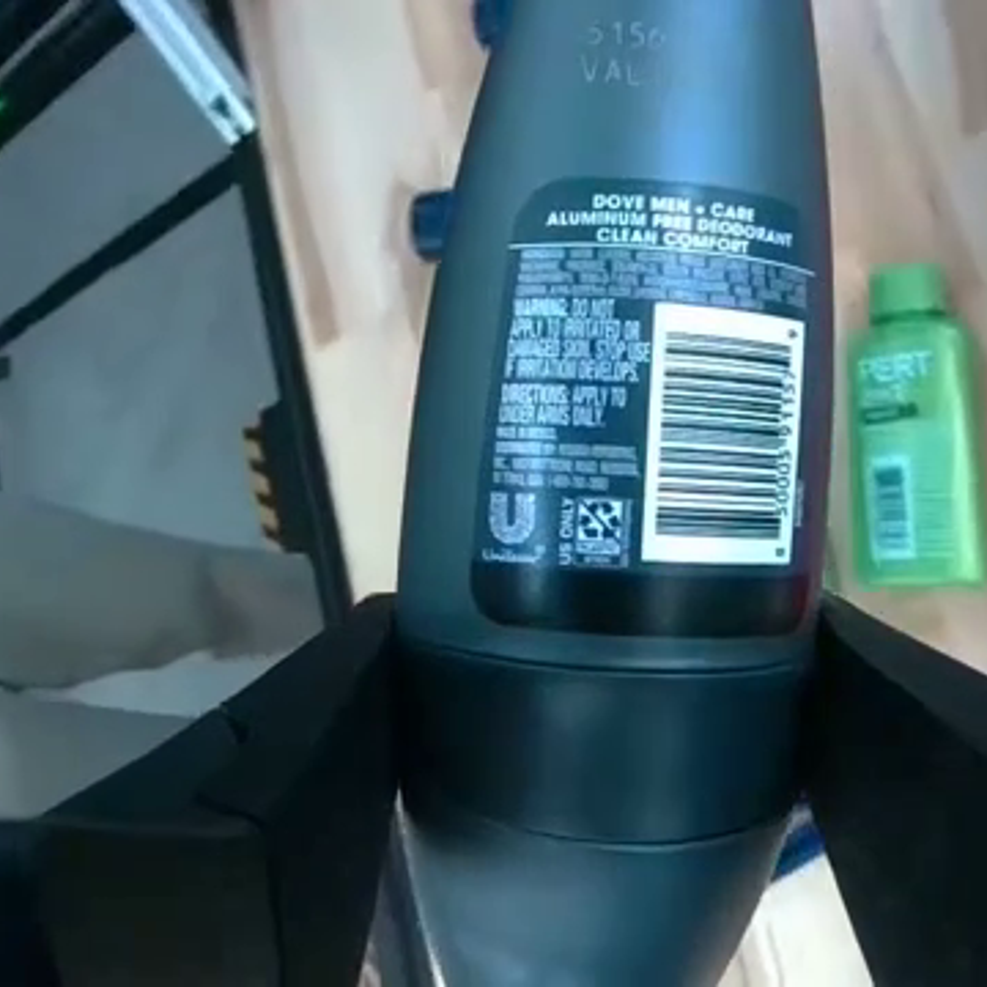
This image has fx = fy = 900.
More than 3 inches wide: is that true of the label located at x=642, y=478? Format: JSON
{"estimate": false}
